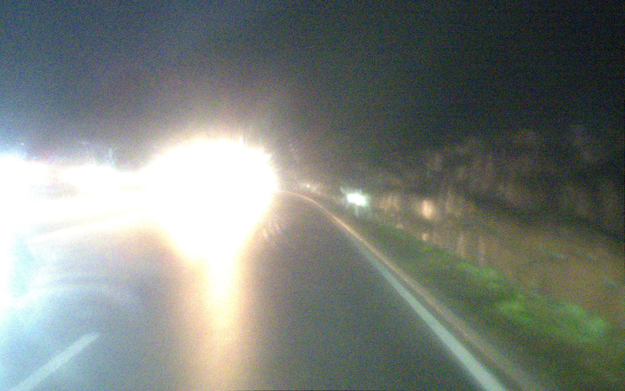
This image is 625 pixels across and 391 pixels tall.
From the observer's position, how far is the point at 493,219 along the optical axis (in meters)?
16.2

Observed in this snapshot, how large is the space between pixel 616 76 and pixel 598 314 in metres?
15.4

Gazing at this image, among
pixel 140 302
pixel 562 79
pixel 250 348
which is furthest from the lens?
pixel 562 79

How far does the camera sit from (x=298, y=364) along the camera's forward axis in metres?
9.19

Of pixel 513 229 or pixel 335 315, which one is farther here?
pixel 513 229

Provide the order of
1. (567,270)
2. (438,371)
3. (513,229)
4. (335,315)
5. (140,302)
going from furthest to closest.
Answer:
(513,229) → (140,302) → (335,315) → (567,270) → (438,371)

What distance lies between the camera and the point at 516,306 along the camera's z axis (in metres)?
11.8

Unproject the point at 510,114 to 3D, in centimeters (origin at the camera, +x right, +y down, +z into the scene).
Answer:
(623, -238, 3476)

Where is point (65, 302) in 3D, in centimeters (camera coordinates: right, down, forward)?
(-290, 131, 1320)

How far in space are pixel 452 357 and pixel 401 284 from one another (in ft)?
21.5

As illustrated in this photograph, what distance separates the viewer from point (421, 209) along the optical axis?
83.7ft

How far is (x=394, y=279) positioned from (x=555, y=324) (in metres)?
6.39

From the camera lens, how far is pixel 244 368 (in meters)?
9.01

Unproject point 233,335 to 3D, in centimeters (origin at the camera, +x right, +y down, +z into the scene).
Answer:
(-72, 134, 1045)

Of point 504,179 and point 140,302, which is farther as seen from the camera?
point 504,179

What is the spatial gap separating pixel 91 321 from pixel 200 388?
3.94 meters

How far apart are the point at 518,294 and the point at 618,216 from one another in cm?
325

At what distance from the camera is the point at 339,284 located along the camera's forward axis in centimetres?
1614

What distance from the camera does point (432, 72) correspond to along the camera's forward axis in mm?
60689

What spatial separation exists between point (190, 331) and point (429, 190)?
1404 centimetres

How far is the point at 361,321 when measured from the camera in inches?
468

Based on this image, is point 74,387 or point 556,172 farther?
point 556,172

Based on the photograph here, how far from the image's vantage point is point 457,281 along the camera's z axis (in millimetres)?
15158
